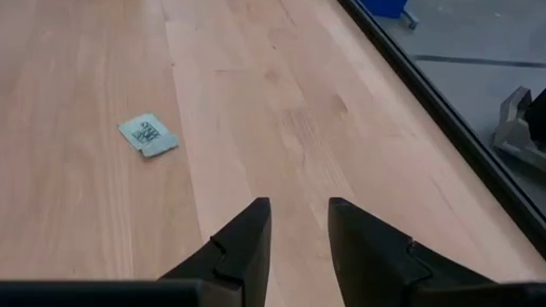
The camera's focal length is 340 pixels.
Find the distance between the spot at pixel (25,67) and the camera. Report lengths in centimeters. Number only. 31.5
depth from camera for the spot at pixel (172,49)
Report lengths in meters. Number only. 0.388
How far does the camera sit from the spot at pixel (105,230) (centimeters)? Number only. 23.2
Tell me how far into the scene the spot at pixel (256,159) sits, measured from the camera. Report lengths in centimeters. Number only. 30.9
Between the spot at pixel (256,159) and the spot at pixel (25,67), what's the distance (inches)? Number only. 9.2
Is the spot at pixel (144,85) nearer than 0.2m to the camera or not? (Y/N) N.
